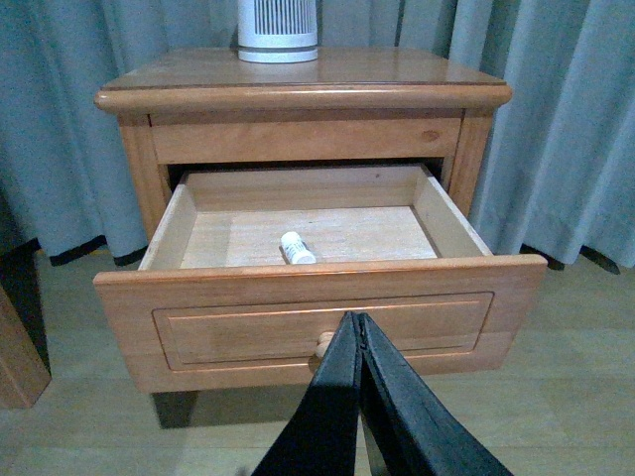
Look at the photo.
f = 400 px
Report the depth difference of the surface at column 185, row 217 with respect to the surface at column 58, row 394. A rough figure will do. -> Around -6 inches.
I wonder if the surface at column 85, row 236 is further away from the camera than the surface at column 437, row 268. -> Yep.
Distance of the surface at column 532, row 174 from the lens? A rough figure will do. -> Around 36 inches.
